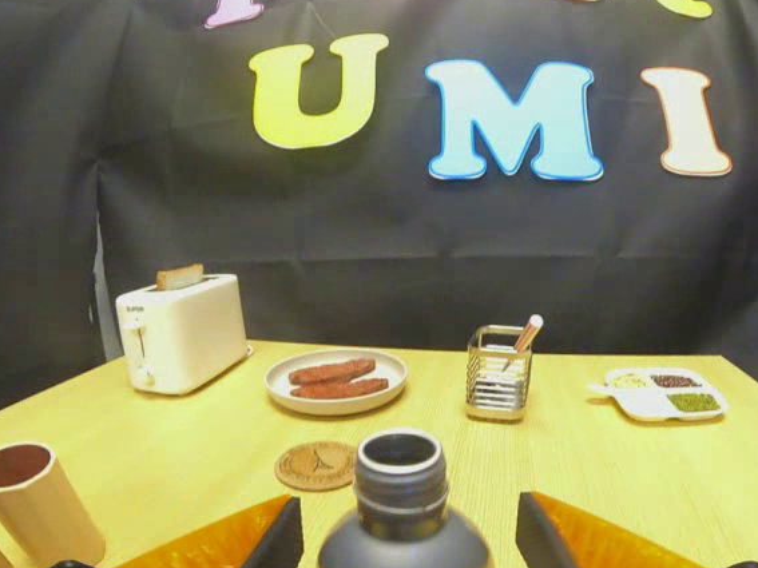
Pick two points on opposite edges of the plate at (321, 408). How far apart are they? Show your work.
Physical span ≈ 19.6 cm
Edges: (265, 381), (405, 381)
Span in the image = 405 − 265 = 140 px
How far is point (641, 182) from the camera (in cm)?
68.3
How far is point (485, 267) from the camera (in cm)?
80.0
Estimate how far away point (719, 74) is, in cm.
56.5
